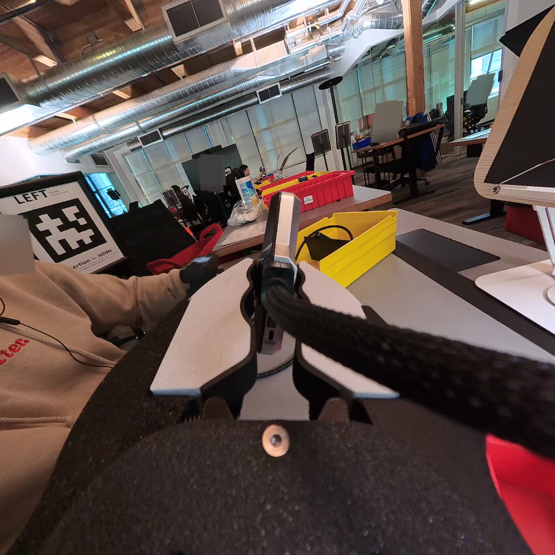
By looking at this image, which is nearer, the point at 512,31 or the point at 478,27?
the point at 512,31

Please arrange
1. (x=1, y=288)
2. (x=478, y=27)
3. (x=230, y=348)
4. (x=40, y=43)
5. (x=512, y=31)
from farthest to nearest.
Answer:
(x=478, y=27) → (x=40, y=43) → (x=512, y=31) → (x=1, y=288) → (x=230, y=348)

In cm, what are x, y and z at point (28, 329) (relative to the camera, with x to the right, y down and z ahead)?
(-35.1, 7.4, 32.8)

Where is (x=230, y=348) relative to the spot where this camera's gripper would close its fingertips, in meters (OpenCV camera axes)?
(-0.014, 0.031, -0.070)

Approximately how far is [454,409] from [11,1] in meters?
4.854

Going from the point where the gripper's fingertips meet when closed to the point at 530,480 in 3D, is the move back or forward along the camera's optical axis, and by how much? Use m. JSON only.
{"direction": "forward", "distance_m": 0.040}

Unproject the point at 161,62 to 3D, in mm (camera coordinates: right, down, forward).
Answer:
(-1492, -2760, 2987)

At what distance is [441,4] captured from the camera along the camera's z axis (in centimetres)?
412.7

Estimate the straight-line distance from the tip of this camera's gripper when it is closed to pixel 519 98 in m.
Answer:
0.460

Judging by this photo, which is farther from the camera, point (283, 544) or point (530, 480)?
point (530, 480)

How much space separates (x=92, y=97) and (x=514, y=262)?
4.779 metres

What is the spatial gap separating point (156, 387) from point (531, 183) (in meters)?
0.459

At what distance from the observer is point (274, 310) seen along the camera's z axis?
0.262 feet

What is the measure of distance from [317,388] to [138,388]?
5.0 centimetres

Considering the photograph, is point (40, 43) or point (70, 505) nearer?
point (70, 505)

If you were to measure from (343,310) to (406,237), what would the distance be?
2.212 feet

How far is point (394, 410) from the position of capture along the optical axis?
5.9 centimetres

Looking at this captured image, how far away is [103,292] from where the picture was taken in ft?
1.545

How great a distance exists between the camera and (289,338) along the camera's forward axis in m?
0.441

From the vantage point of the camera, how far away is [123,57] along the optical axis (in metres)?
2.789

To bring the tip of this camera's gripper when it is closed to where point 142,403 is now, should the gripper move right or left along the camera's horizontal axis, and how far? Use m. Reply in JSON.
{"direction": "left", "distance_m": 0.033}

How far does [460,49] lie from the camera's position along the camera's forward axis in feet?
13.178

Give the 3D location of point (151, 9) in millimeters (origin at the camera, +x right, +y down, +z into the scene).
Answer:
(-1687, -3580, 3106)

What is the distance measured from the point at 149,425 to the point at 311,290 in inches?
2.83

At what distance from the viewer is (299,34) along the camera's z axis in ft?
13.921

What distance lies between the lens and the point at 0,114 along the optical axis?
2887mm

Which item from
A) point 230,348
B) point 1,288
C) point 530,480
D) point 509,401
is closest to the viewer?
point 509,401
